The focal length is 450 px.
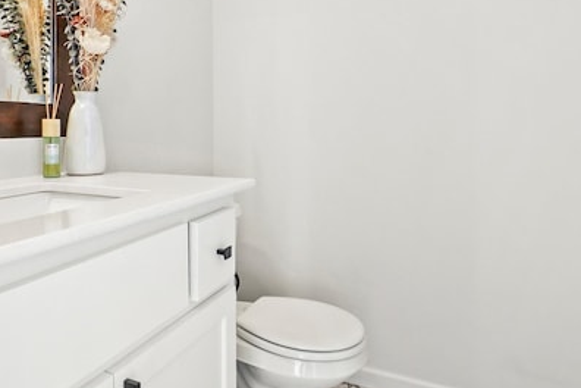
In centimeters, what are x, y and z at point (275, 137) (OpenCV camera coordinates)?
(-7, -25, 191)

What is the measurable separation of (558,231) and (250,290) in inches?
46.3

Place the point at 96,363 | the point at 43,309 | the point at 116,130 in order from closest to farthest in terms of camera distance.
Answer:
1. the point at 43,309
2. the point at 96,363
3. the point at 116,130

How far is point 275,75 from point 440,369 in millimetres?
1294

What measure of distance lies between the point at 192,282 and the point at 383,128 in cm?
113

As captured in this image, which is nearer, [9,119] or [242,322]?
[9,119]

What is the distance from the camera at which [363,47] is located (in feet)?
5.75

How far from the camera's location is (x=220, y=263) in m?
1.00

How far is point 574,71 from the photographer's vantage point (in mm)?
1558

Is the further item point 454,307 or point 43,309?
point 454,307

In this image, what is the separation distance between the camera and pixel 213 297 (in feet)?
3.24

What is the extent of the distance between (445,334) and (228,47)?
1.43m

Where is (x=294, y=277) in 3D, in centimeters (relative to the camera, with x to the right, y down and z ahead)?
(0, 35, 196)

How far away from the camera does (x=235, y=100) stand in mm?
1950

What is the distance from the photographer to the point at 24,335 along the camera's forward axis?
50 centimetres

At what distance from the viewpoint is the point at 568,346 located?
66.1 inches

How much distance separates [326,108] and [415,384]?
3.62 feet

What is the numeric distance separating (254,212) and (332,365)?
2.66 feet

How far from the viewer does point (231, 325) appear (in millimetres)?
1080

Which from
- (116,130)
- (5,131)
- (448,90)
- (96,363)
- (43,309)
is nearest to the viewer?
(43,309)

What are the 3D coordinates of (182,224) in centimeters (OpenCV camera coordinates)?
(-21, 6, 84)

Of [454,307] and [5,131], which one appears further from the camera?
[454,307]

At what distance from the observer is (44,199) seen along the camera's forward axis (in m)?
0.97
